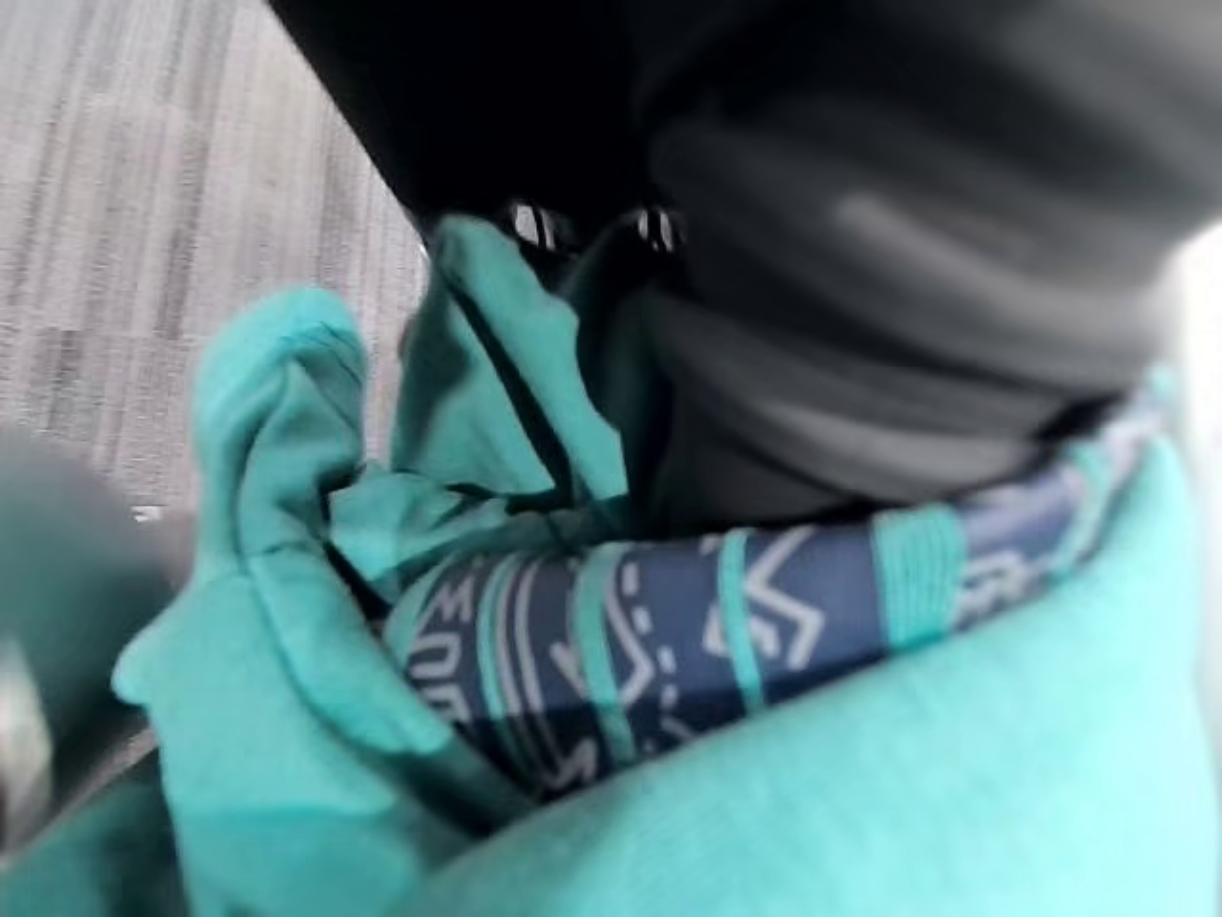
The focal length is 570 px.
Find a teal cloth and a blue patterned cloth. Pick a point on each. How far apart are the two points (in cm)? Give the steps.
Teal cloth: at (1012, 768), depth: about 5.3 cm
Blue patterned cloth: at (579, 667), depth: about 6.2 cm
Gap across the image: about 4.1 cm
Depth gap = 6.2 - 5.3 = 0.9 cm
Straight-line distance = sqrt(gap across the image^2 + depth gap^2) = sqrt(4.1^2 + 0.9^2) = 4.2 cm
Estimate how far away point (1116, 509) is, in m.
0.06
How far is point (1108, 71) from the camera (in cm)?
4.6
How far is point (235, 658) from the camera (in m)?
0.07
